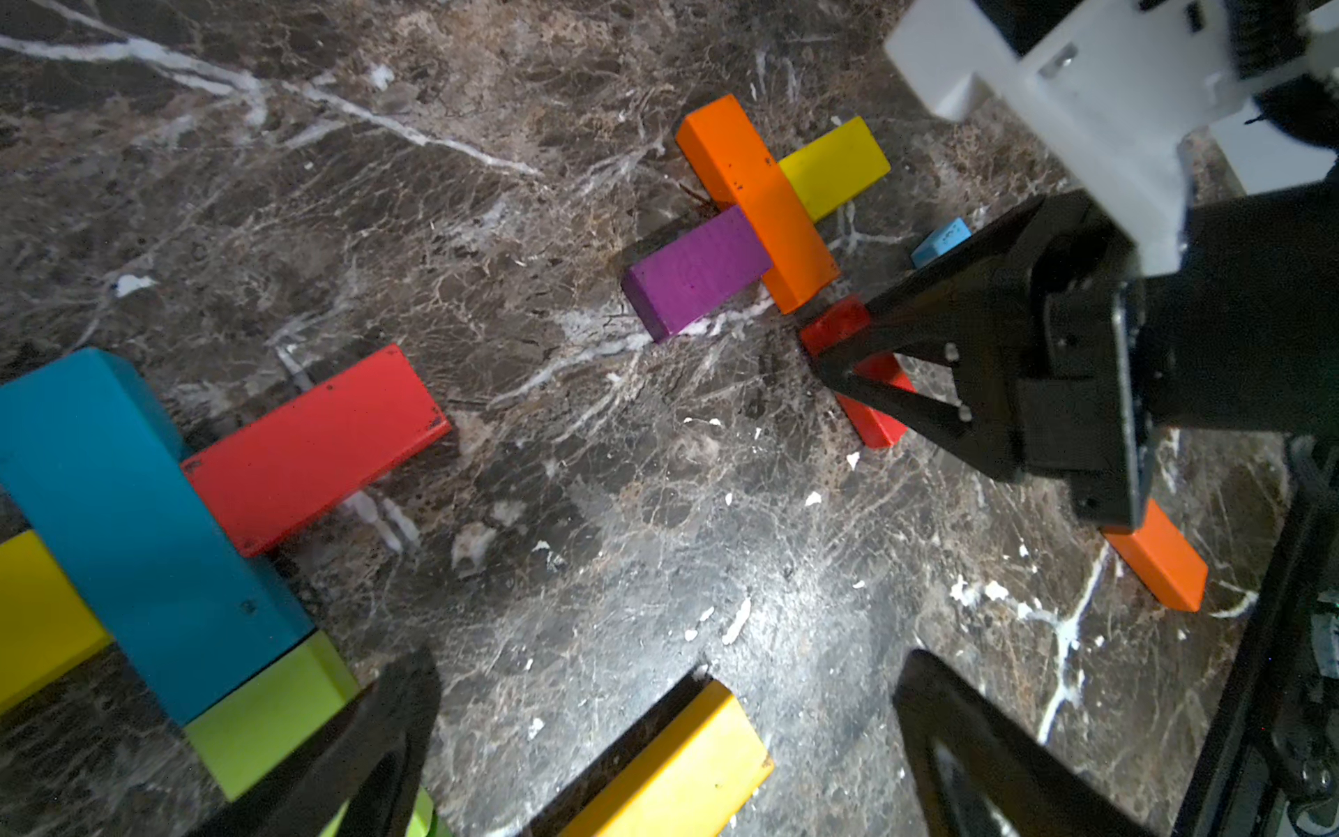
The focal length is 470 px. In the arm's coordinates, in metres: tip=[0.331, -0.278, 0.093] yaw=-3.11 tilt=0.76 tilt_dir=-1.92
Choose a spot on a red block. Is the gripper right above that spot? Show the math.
Red block: pixel (281, 472)
Spot straight below the gripper: (587, 606)
Error right in the image ≈ -0.090 m
Error up in the image ≈ 0.040 m
Image right, in the arm's axes = (cos(yaw), sin(yaw)) = (cos(-3.11), sin(-3.11)) = (-1.000, -0.032)
Image up, in the arm's axes = (-sin(yaw), cos(yaw)) = (0.032, -1.000)
Move = error right × image right + error up × image up = -0.090 × (-1.000, -0.032) + 0.040 × (0.032, -1.000) = (0.091, -0.037) m
Target = tip + move = (0.331, -0.278) + (0.091, -0.037) = (0.422, -0.315) m
Length of the move = √(0.091² + (-0.037)²) = 0.098 m
Lined up (within 0.02 m)? 0.098 ≥ 0.02, so no
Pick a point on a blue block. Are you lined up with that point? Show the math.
Blue block: pixel (202, 614)
Spot straight below the gripper: (587, 606)
Error right in the image ≈ -0.103 m
Error up in the image ≈ 0.005 m
Image right, in the arm's axes = (cos(yaw), sin(yaw)) = (cos(-3.11), sin(-3.11)) = (-1.000, -0.032)
Image up, in the arm's axes = (-sin(yaw), cos(yaw)) = (0.032, -1.000)
Move = error right × image right + error up × image up = -0.103 × (-1.000, -0.032) + 0.005 × (0.032, -1.000) = (0.103, -0.002) m
Target = tip + move = (0.331, -0.278) + (0.103, -0.002) = (0.434, -0.280) m
Length of the move = √(0.103² + (-0.002)²) = 0.103 m
Lined up (within 0.02 m)? 0.103 ≥ 0.02, so no
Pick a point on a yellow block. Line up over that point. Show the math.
Yellow block: pixel (839, 164)
Spot straight below the gripper: (587, 606)
Error right in the image ≈ 0.109 m
Error up in the image ≈ 0.180 m
Image right, in the arm's axes = (cos(yaw), sin(yaw)) = (cos(-3.11), sin(-3.11)) = (-1.000, -0.032)
Image up, in the arm's axes = (-sin(yaw), cos(yaw)) = (0.032, -1.000)
Move = error right × image right + error up × image up = 0.109 × (-1.000, -0.032) + 0.180 × (0.032, -1.000) = (-0.103, -0.183) m
Target = tip + move = (0.331, -0.278) + (-0.103, -0.183) = (0.228, -0.461) m
Length of the move = √((-0.103)² + (-0.183)²) = 0.210 m
Lined up to begin with (within 0.02 m)? 0.210 ≥ 0.02, so no
